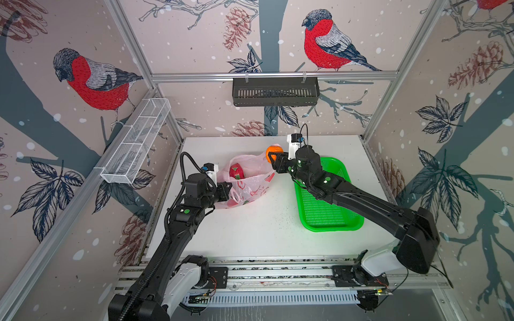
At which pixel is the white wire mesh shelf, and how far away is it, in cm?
(126, 161), 72.9 cm
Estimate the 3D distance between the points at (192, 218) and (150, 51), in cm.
81.0
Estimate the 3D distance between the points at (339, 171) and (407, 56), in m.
0.605
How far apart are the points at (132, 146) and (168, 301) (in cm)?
57.9
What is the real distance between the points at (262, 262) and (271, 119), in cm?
77.9
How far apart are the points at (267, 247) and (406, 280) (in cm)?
52.0
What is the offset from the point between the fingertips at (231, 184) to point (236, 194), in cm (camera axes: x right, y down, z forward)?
2.0, 4.1, 0.6
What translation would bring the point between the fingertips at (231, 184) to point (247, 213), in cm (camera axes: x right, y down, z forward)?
5.8, 15.4, 11.4
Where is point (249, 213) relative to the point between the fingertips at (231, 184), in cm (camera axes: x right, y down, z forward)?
6.9, 15.6, 11.8
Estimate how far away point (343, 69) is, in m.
0.973
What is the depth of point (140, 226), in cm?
88.9
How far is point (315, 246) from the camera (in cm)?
82.4
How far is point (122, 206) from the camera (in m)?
0.787
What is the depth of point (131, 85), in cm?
86.3
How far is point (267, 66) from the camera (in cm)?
96.3
